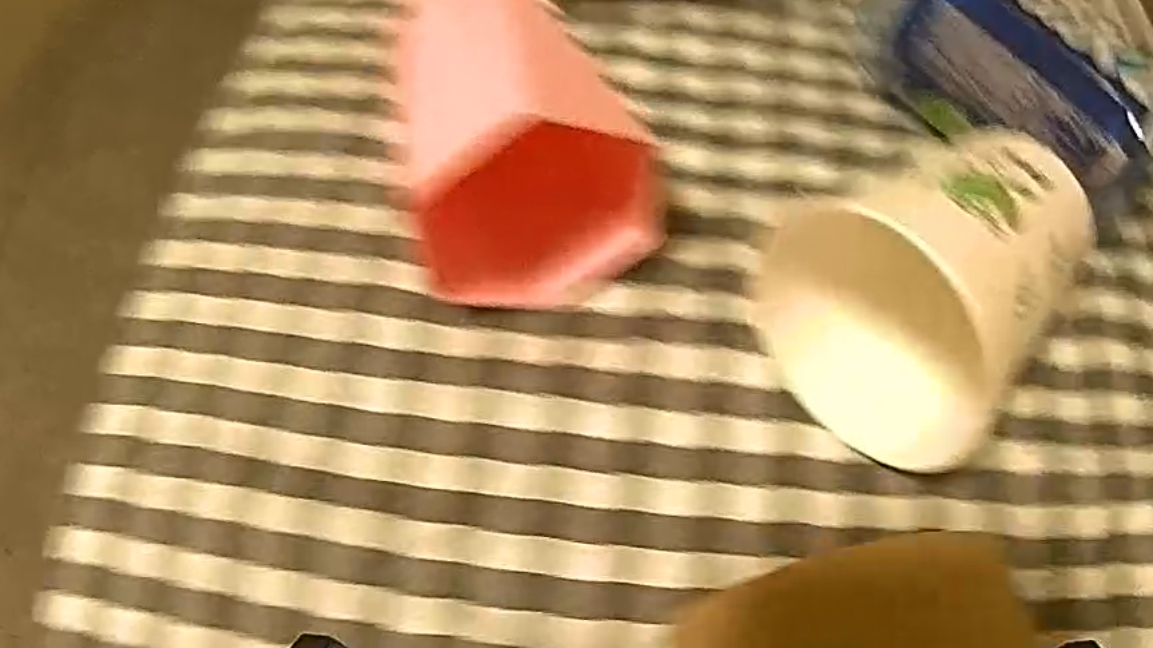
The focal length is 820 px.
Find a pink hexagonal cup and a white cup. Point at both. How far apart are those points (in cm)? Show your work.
Pink hexagonal cup: at (528, 170), depth ≈ 18.0 cm
White cup: at (907, 297), depth ≈ 17.8 cm
Difference across the image ≈ 9.1 cm
Depth difference = 18.0 − 17.8 = 0.2 cm
Straight-line distance = √(difference across the image² + depth difference²) = √(9.1² + 0.2²) = 9.1 cm
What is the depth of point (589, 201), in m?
0.202
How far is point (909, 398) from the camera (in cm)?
20.1
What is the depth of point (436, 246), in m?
0.187
